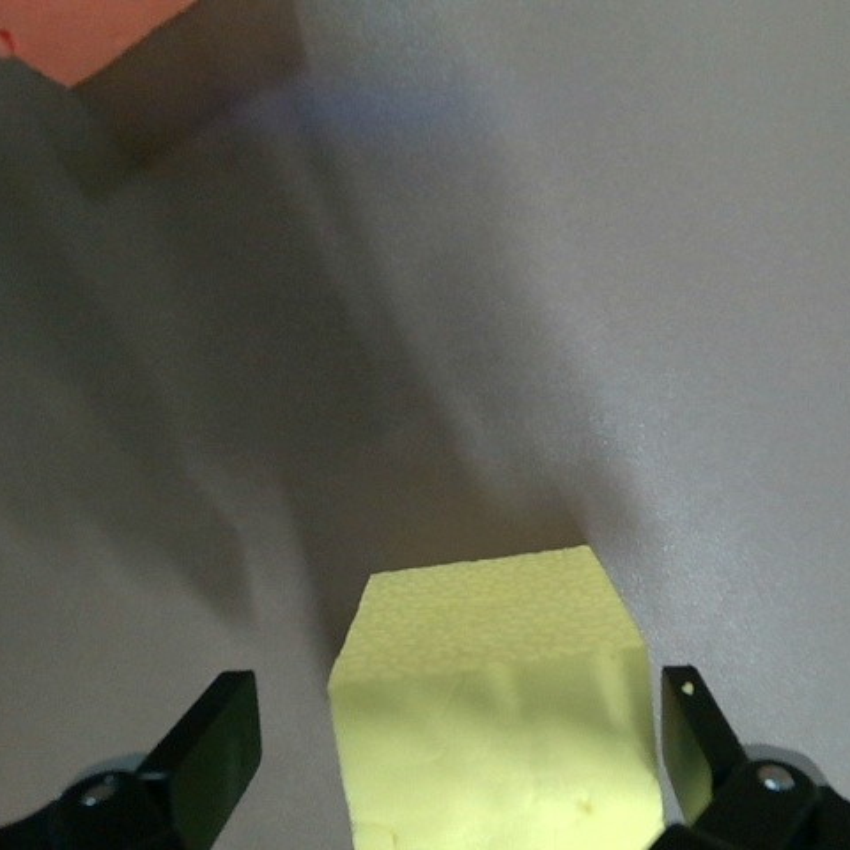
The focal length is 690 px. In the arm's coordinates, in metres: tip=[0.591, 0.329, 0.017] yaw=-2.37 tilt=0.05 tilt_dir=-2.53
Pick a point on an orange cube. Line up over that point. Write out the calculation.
Orange cube: pixel (89, 36)
Spot straight below the gripper: (462, 677)
Gap right in the image: about -0.078 m
Gap up in the image: about 0.147 m
Image right, in the arm's axes = (cos(yaw), sin(yaw)) = (cos(-2.37), sin(-2.37)) = (-0.717, -0.697)
Image up, in the arm's axes = (-sin(yaw), cos(yaw)) = (0.697, -0.717)
Move = gap right * image right + gap up * image up = -0.078 * (-0.717, -0.697) + 0.147 * (0.697, -0.717) = (0.158, -0.051) m
Goal = tip + move = (0.591, 0.329) + (0.158, -0.051) = (0.749, 0.278) m
Distance to move = sqrt(0.158^2 + (-0.051)^2) = 0.166 m
Lined up to begin with (within 0.02 m)? 0.166 >= 0.02, so no
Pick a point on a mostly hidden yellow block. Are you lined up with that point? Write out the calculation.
Mostly hidden yellow block: pixel (494, 710)
Spot straight below the gripper: (462, 677)
Gap right in the image: about 0.007 m
Gap up in the image: about 0.013 m (measured parallel to the ground, though from here the point appears below the landing spot)
Image right, in the arm's axes = (cos(yaw), sin(yaw)) = (cos(-2.37), sin(-2.37)) = (-0.717, -0.697)
Image up, in the arm's axes = (-sin(yaw), cos(yaw)) = (0.697, -0.717)
Move = gap right * image right + gap up * image up = 0.007 * (-0.717, -0.697) + 0.013 * (0.697, -0.717) = (0.004, -0.014) m
Goal = tip + move = (0.591, 0.329) + (0.004, -0.014) = (0.595, 0.315) m
Distance to move = sqrt(0.004^2 + (-0.014)^2) = 0.015 m
Lined up (within 0.02 m)? 0.015 < 0.02, so yes
